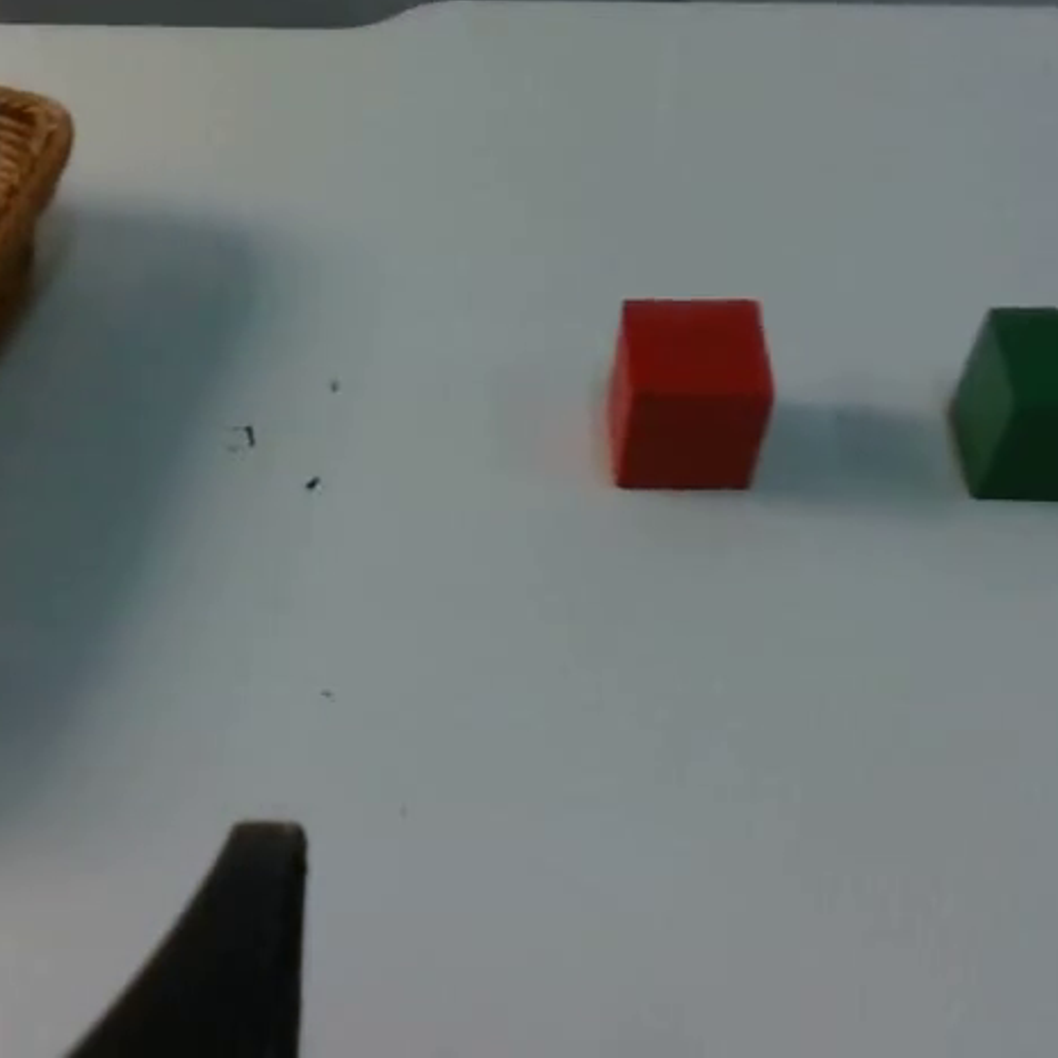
After rotating the photo 90 degrees counterclockwise, is the green cube seen at (1024, 395) higher or lower than the red cube seen at (689, 402)?
[a] lower
[b] higher
Answer: b
If someone meant to list the red cube seen at (689, 402) and the green cube seen at (1024, 395) from right to left but mistakenly went left to right, which would they name first, the green cube seen at (1024, 395) or the red cube seen at (689, 402)?
[a] the red cube
[b] the green cube
Answer: a
